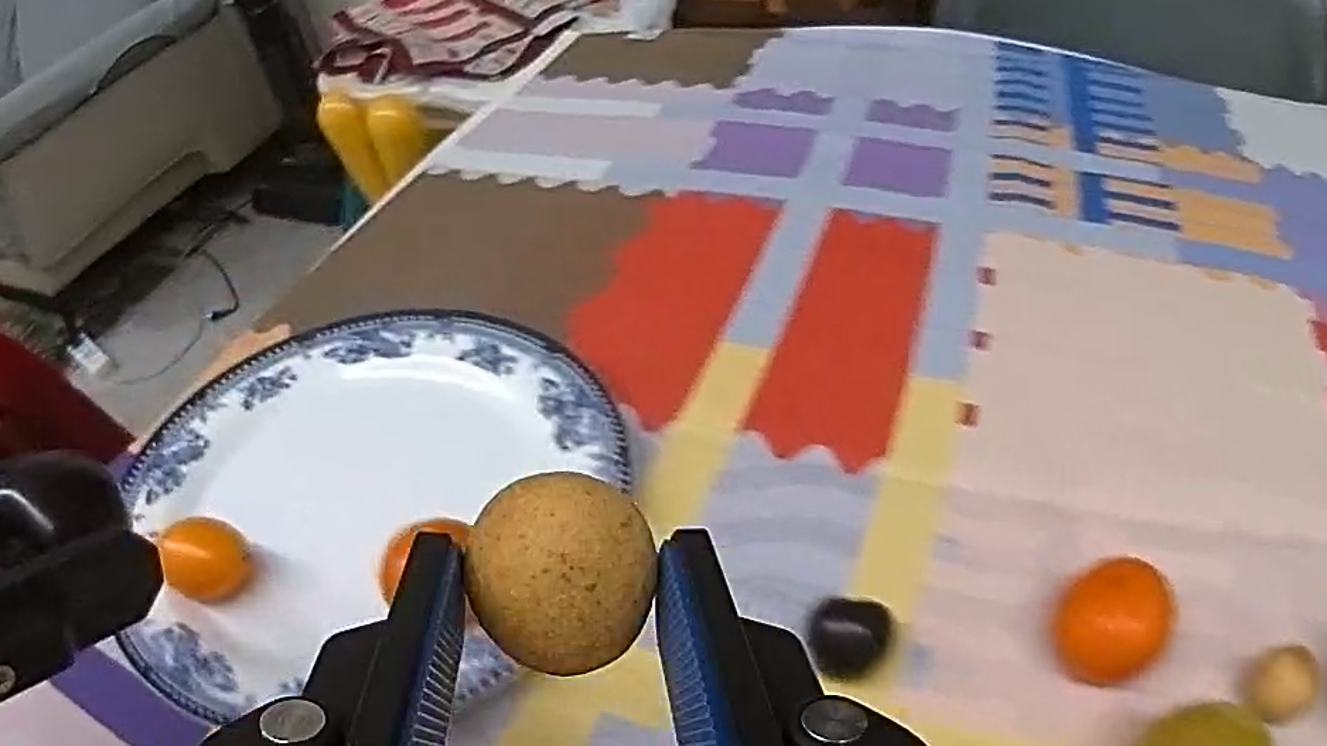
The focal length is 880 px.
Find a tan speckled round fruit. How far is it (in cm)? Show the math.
Position in the image: (558, 551)
Edge pixels: (560, 472), (560, 674)
Apparent size = 674 - 472 = 202 px
Real size: about 2.8 cm
Depth = focal length * real size / apparent size = 880 * 2.8 / 202 = 12.2 cm
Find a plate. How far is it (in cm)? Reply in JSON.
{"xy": [352, 431], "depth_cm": 36.9}
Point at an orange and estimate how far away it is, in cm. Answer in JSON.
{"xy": [1115, 609], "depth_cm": 21.1}
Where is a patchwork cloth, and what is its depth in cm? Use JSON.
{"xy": [951, 322], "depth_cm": 36.9}
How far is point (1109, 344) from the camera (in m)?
0.338
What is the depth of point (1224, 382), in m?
0.304
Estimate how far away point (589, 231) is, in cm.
47.2
